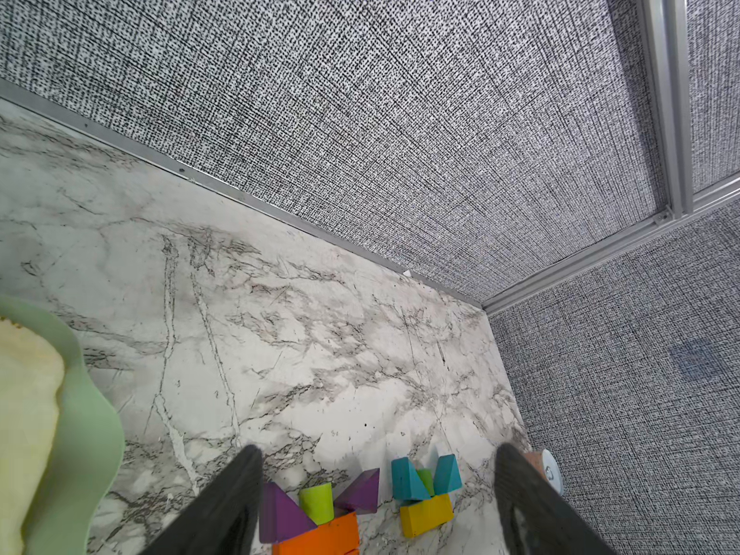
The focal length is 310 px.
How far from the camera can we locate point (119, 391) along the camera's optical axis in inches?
9.43

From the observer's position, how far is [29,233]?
24.3cm

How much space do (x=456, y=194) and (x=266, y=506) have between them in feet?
1.580

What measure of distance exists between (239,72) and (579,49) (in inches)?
15.65

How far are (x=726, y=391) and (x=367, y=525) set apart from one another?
0.678 metres

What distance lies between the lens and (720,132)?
509 mm

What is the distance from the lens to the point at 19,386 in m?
0.159

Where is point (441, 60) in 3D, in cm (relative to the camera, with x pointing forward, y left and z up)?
(36.1, -8.3, 23.4)

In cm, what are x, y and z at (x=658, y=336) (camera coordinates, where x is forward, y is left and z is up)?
(63.0, -59.2, -11.2)

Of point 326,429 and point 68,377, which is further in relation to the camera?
point 326,429

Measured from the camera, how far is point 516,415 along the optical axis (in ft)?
2.309

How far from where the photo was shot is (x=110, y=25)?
0.927 ft

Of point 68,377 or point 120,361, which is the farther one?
point 120,361

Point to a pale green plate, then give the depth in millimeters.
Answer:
(98, 432), 182 millimeters

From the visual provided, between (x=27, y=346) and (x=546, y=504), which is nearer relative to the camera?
(x=546, y=504)

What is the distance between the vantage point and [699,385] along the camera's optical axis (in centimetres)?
57.3

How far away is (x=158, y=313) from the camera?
0.925 ft

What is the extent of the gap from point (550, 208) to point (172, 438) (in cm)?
67.2
